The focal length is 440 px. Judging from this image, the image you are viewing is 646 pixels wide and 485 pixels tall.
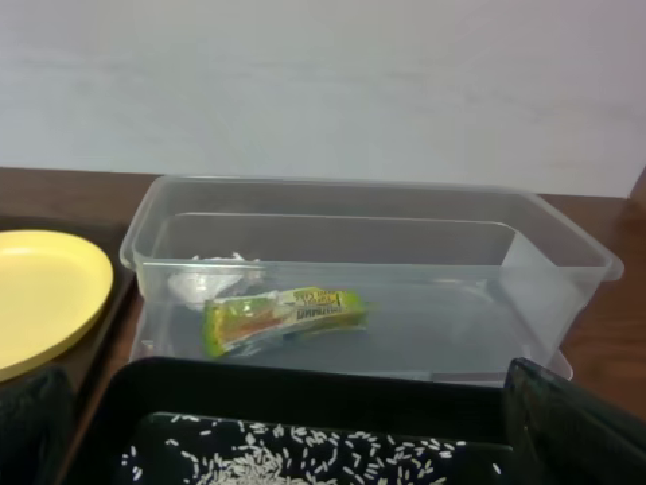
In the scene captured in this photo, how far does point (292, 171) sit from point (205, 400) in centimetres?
39.5

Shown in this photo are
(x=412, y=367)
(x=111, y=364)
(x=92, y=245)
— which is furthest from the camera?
(x=92, y=245)

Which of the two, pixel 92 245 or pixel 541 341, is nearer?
pixel 541 341

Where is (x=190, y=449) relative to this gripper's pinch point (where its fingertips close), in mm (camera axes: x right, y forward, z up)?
(-68, 156, -88)

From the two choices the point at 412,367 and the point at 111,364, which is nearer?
the point at 111,364

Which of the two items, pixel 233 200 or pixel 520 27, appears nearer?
pixel 233 200

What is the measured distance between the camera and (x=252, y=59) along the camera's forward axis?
20.74 inches

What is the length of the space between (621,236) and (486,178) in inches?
6.84

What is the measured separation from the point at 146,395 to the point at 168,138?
1.297ft

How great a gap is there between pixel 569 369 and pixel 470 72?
0.38 meters

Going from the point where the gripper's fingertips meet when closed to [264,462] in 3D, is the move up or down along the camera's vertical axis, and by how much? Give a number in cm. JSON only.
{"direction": "down", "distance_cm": 9.3}

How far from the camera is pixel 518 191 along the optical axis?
38.4cm

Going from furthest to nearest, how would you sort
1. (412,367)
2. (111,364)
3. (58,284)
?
(58,284) > (412,367) > (111,364)

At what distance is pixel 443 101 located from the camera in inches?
22.82

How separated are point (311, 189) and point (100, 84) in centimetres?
34.6

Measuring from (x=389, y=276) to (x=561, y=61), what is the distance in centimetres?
45.0

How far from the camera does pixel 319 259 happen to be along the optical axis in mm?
395

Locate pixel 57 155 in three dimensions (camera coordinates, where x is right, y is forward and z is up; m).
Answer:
(-0.361, 0.557, 0.118)

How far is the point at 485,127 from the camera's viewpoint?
604 millimetres

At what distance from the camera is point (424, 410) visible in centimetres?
27.3

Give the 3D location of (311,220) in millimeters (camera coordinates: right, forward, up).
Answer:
(-11, 377, 19)

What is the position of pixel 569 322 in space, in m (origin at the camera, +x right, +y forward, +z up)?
(0.166, 0.314, -0.054)

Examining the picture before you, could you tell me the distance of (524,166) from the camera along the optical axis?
0.64 meters

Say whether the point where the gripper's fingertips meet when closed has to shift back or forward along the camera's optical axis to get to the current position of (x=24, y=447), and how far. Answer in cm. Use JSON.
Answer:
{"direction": "back", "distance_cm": 2.0}

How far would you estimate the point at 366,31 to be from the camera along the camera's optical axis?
52.6 centimetres

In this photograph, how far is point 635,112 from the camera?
2.026ft

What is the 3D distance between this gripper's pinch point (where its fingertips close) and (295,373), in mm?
173
